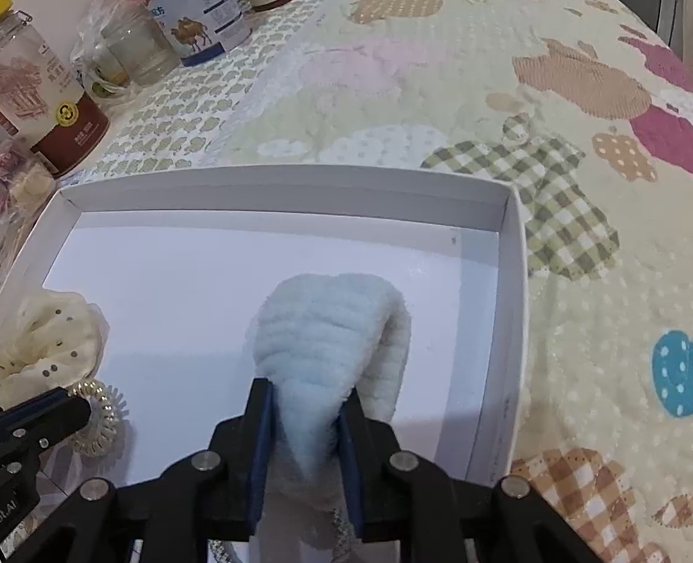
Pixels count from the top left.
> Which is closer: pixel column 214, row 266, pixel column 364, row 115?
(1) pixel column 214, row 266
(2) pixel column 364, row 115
1
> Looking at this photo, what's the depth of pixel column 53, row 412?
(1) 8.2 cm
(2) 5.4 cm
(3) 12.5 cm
3
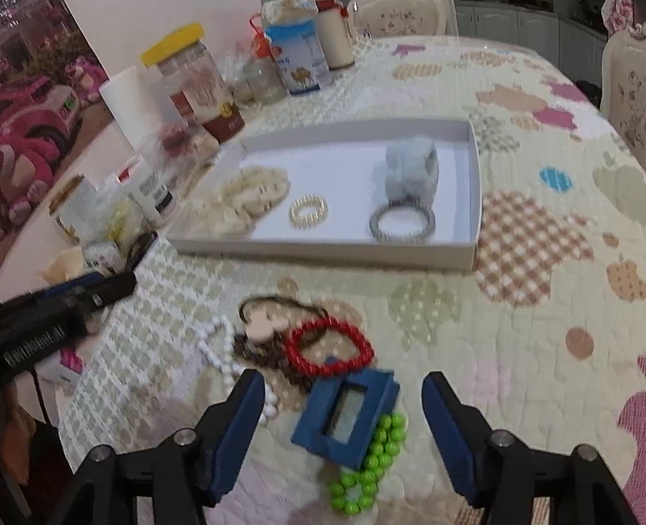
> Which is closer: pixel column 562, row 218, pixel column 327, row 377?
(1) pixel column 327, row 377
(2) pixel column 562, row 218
1
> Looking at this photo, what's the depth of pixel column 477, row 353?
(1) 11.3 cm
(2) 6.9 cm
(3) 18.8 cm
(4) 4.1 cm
3
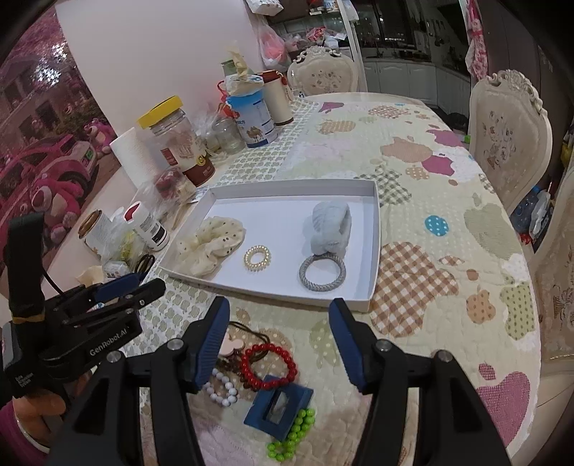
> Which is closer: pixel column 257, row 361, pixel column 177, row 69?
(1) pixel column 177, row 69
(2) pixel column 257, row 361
2
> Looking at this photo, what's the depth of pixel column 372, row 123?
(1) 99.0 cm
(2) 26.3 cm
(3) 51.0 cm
3
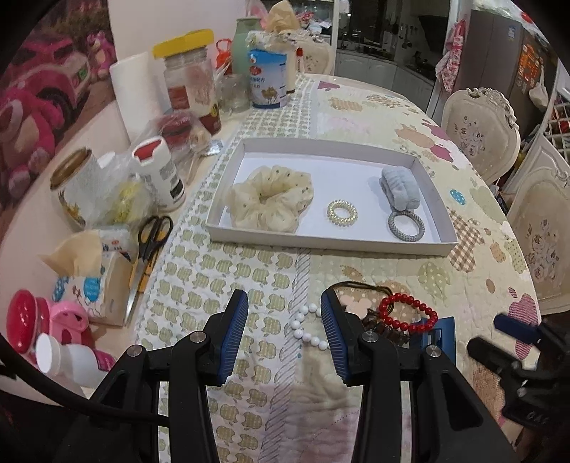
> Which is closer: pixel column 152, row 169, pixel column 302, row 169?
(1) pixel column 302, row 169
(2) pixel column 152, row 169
2
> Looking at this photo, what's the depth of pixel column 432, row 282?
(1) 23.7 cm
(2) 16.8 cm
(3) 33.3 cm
1
